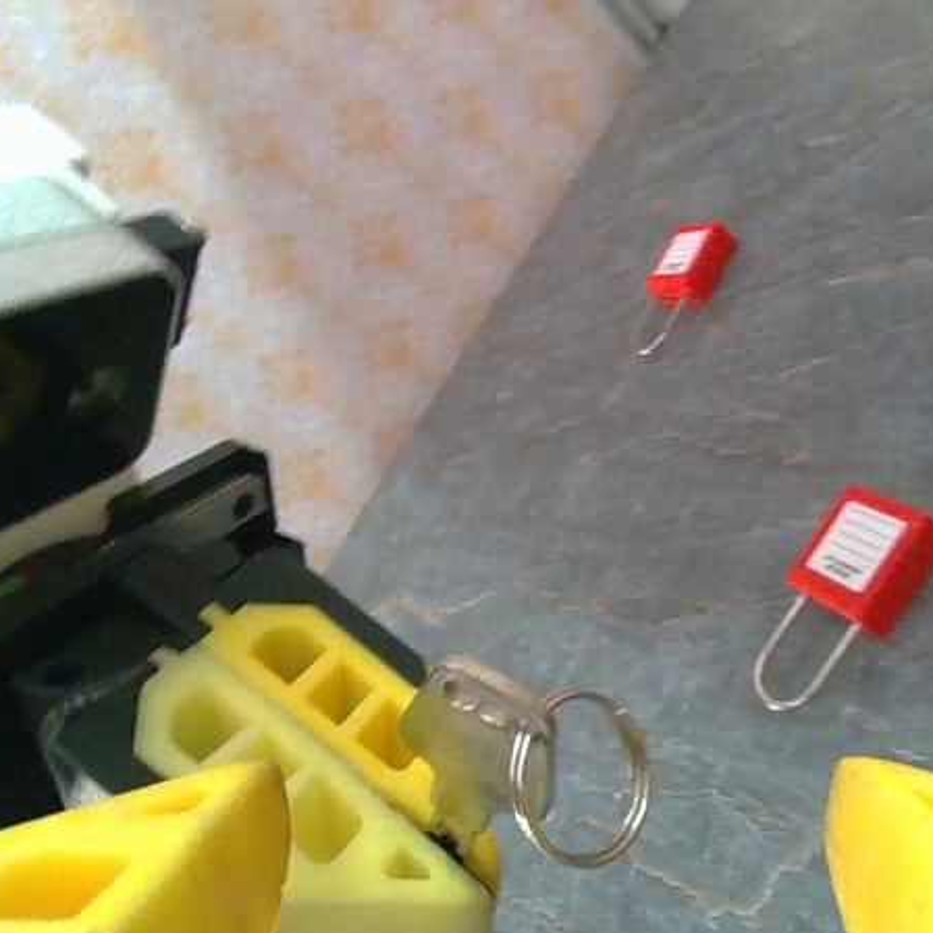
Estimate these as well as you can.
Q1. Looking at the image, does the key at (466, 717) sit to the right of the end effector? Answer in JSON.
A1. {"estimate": false}

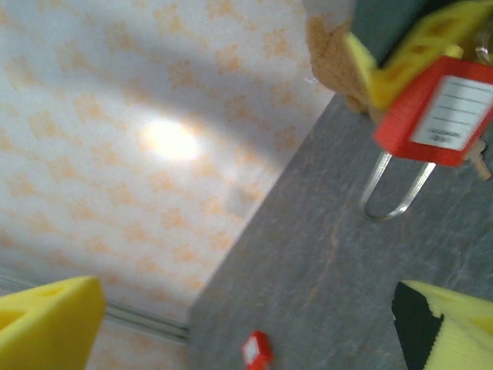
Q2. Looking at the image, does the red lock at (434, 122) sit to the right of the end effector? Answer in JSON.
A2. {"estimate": true}

